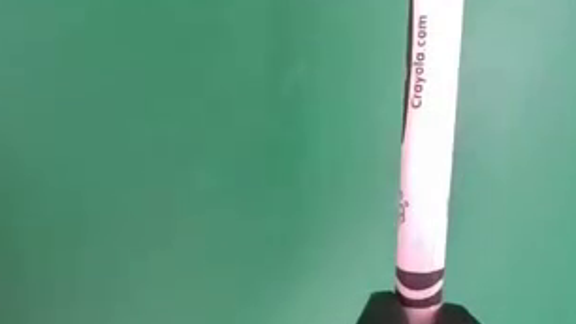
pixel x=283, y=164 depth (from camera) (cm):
20
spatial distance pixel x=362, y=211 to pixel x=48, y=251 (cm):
10
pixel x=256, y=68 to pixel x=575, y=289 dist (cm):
13
